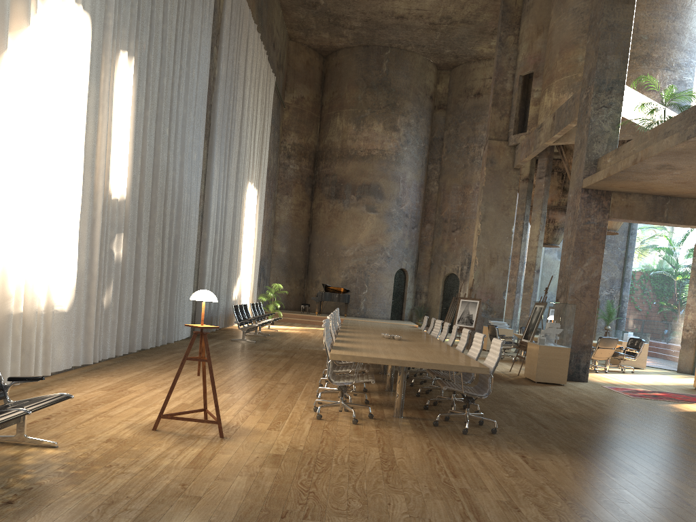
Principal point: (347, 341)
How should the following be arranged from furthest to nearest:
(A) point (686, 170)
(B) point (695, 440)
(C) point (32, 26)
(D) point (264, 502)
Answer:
(A) point (686, 170), (B) point (695, 440), (C) point (32, 26), (D) point (264, 502)

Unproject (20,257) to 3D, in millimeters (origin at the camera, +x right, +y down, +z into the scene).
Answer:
(-3418, -883, 6238)

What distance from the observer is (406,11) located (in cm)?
2141

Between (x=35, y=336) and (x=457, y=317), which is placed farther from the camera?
(x=457, y=317)

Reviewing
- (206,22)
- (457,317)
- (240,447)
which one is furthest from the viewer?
(457,317)

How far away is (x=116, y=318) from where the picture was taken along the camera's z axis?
29.1 ft

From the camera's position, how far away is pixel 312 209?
88.5ft

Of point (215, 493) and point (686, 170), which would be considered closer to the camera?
point (215, 493)

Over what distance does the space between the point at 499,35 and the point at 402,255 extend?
9667 mm

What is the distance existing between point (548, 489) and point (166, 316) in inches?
333

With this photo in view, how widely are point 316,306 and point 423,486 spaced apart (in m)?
19.7

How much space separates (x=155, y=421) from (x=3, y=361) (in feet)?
5.93

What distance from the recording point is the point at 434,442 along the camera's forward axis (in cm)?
586

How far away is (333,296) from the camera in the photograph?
24047 millimetres

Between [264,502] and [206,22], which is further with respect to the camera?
[206,22]

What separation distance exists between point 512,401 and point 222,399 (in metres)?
4.33

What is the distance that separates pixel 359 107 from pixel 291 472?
2313 centimetres

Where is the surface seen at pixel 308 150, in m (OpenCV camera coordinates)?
(-1.71, -8.37, 26.16)

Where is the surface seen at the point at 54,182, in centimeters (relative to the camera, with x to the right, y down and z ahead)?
(-333, -181, 678)

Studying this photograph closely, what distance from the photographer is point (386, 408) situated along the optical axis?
740cm

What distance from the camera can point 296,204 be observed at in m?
26.0

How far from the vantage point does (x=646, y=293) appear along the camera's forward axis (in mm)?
33355

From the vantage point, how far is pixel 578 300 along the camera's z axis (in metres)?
12.0
